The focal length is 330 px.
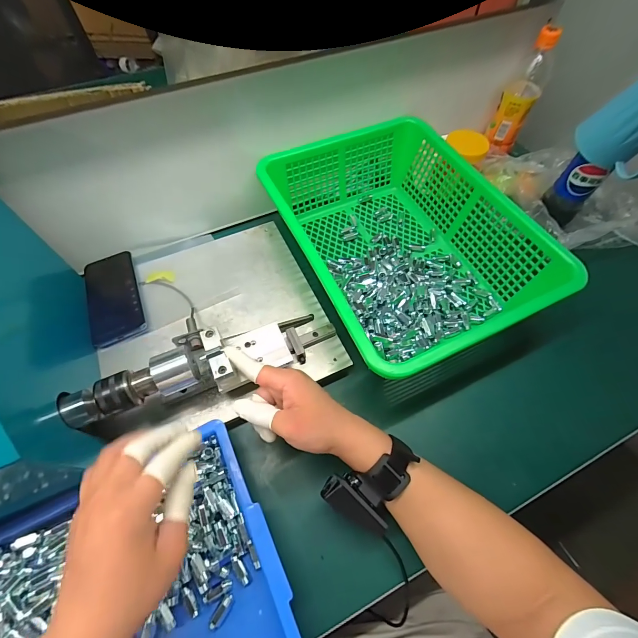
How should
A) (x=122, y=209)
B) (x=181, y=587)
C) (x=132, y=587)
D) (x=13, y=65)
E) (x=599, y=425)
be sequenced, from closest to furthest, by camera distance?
(x=132, y=587) < (x=181, y=587) < (x=122, y=209) < (x=599, y=425) < (x=13, y=65)

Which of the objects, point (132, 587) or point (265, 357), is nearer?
point (132, 587)

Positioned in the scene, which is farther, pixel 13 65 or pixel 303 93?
pixel 13 65

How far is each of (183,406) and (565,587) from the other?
41.9 centimetres

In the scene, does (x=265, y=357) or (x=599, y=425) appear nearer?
(x=265, y=357)

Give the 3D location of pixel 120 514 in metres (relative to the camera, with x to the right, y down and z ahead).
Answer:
(-0.138, 0.136, 0.228)

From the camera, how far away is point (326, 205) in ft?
2.00

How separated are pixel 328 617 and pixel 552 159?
797 millimetres

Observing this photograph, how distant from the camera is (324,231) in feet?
1.93

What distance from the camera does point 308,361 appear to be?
43.5 cm

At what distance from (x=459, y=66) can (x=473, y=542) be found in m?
0.75

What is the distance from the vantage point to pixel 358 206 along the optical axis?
0.62 metres

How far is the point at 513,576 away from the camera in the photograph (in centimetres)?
28.2

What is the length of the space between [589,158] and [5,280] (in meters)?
0.84

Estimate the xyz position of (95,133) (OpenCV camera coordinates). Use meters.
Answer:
(-0.279, -0.231, 0.408)

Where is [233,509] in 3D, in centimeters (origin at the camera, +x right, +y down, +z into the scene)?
(-9.2, 20.6, 35.4)

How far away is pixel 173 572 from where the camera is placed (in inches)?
9.47

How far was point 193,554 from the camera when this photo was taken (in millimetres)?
339

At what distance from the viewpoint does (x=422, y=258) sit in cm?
55.1

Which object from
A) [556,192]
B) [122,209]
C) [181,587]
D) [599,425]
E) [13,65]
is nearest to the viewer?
[181,587]

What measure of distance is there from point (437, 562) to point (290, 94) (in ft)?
2.67

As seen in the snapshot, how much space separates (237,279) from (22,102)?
1.531 ft

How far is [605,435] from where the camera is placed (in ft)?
2.17
